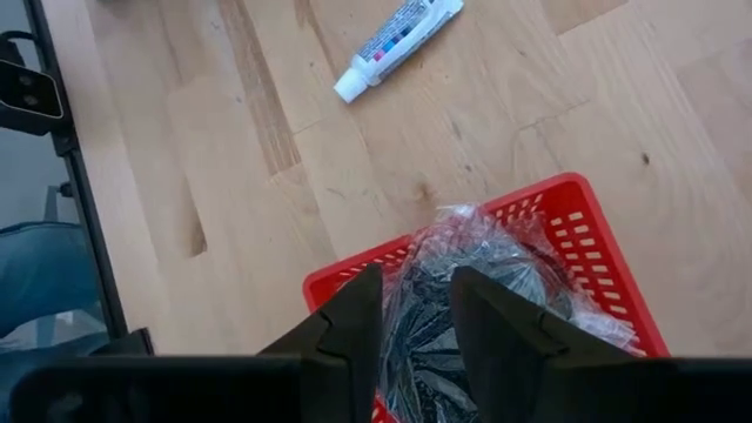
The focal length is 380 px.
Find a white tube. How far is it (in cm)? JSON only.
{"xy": [388, 51], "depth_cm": 24.5}
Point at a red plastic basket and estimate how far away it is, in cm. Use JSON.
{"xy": [562, 195], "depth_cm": 18.9}
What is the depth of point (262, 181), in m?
0.282
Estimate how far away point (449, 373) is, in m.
0.166
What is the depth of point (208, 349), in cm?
28.4
